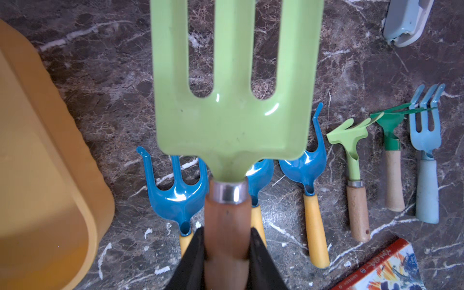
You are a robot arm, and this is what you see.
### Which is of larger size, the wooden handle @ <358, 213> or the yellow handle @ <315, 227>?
Going with the yellow handle.

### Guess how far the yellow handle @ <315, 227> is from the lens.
Roughly 22.5 cm from the viewpoint.

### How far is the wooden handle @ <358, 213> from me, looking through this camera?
24.0 cm or so.

